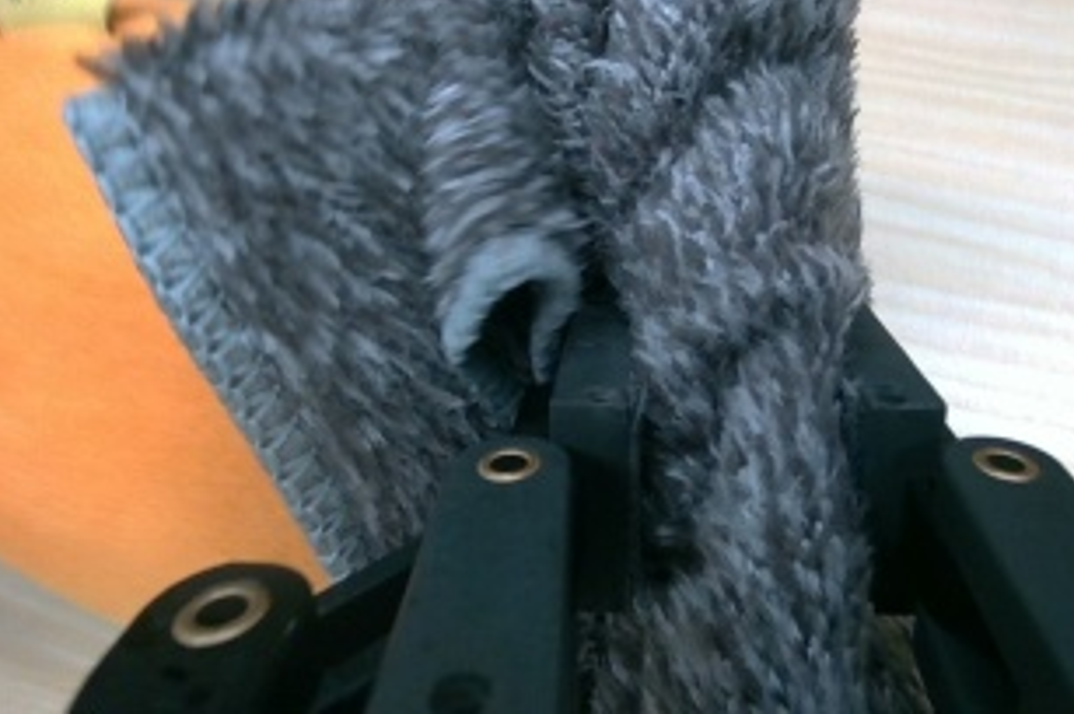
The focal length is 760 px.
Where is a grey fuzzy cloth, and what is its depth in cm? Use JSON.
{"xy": [379, 148], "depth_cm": 9.2}
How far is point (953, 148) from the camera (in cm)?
23.3
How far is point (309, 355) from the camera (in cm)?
9.0
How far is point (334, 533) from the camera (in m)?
0.093
